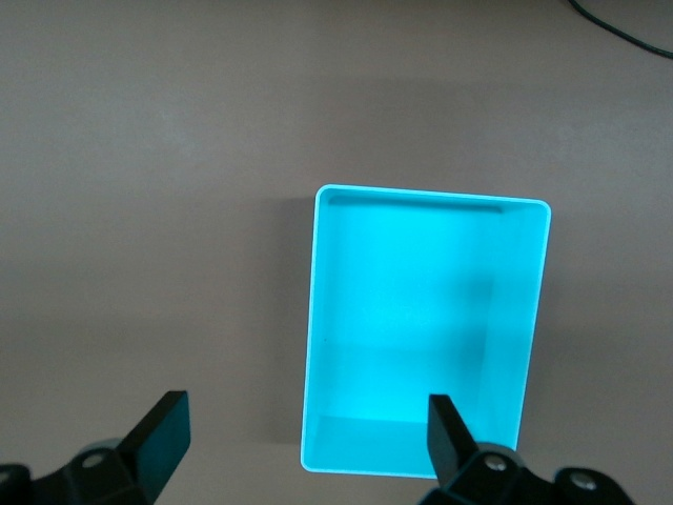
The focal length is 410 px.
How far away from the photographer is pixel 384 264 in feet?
1.724

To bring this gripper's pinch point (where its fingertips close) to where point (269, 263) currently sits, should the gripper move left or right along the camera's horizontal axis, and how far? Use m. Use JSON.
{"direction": "left", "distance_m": 0.078}

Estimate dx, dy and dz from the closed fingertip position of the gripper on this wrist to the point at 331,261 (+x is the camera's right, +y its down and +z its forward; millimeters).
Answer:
(1, -50, 361)

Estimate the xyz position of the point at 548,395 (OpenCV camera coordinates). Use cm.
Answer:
(28.3, 19.1, 54.7)

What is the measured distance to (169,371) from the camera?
0.547 m

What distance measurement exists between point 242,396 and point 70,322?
0.248 metres

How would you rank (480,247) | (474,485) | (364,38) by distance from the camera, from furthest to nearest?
(480,247) → (364,38) → (474,485)

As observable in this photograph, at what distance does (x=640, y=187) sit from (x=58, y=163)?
2.412 ft

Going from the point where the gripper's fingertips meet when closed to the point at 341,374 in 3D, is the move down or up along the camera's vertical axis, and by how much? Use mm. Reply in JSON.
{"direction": "down", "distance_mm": 101}

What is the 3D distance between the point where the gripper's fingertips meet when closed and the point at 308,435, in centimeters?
34.9

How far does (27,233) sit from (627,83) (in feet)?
2.543

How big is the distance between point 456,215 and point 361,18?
265mm

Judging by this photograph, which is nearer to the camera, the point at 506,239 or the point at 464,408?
the point at 506,239

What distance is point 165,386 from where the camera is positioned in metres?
0.550

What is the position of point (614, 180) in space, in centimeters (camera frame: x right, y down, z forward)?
(34.6, -9.3, 50.7)

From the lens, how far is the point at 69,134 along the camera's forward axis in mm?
503

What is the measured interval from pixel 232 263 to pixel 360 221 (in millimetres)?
172

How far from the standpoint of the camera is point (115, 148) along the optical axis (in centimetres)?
50.6

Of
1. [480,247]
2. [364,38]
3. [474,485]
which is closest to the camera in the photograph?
[474,485]

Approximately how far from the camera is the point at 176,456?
0.138 meters

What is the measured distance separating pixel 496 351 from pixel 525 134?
0.901ft

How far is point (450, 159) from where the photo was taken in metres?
0.505

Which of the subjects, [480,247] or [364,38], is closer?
[364,38]

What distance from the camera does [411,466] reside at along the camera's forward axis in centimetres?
46.9

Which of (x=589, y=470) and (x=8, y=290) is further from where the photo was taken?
(x=8, y=290)

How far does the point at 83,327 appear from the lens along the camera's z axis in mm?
539

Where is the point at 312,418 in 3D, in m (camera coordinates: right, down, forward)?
(-0.033, 0.204, 0.504)
